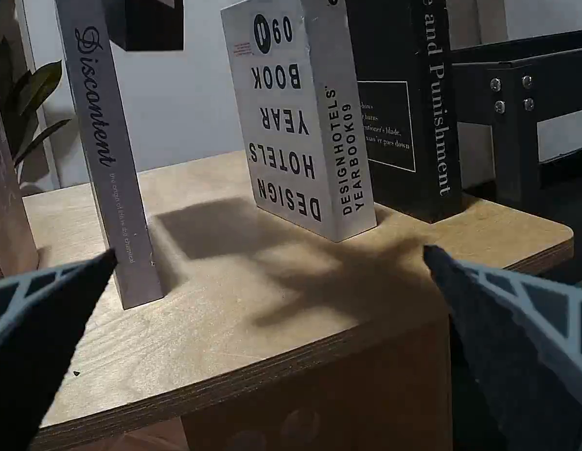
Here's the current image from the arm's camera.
| depth difference (the point at (200, 67) farther than the grey Discontent at (105, 136)) | 148.3 centimetres |
| depth difference (the point at (391, 202) farther than the point at (335, 146)) | 7.5 centimetres |
| depth difference (the point at (223, 251) farther than the point at (315, 358)) | 14.0 centimetres |
| depth difference (the point at (205, 249) farther than the point at (79, 105)) | 13.8 centimetres |
| measured distance the worktop at (273, 327) to the point at (335, 146) | 16.2 centimetres |
| the worktop at (273, 327) z-depth | 30.7 centimetres |
